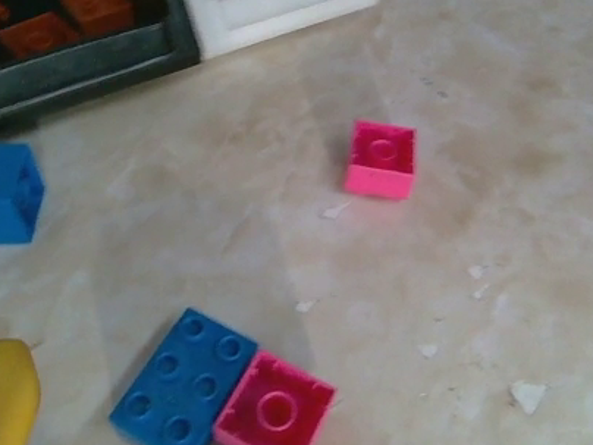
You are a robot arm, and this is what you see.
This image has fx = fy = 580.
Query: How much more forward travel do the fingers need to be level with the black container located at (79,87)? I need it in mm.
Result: ~193 mm
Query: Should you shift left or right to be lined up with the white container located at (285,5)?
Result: Left
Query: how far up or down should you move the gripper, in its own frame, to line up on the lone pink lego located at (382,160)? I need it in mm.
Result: Down by 49 mm
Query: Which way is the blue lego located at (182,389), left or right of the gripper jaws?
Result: Left
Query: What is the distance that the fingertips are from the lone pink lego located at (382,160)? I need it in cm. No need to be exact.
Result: ~19 cm
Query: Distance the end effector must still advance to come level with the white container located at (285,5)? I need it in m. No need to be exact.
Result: ~0.26 m
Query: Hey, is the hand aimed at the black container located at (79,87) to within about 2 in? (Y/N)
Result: N
